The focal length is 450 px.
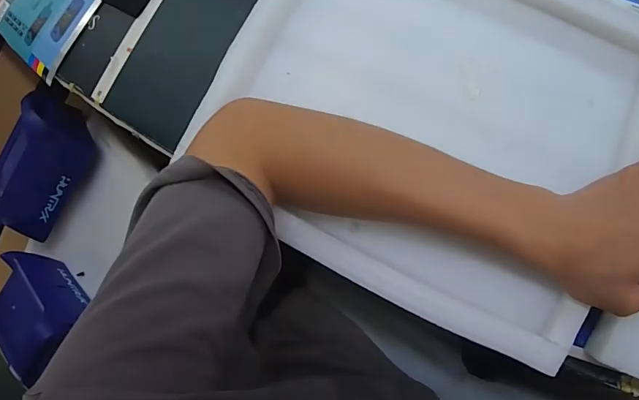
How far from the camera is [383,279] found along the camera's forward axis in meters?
0.317

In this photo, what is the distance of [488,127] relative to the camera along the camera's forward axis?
32.8cm

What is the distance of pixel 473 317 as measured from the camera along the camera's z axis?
297 mm

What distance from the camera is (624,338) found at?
0.825ft

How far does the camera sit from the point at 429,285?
1.021 feet

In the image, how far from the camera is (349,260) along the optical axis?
326mm

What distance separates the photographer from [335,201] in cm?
30.1

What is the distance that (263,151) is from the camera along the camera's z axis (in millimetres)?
301

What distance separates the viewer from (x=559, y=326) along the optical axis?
27.1cm
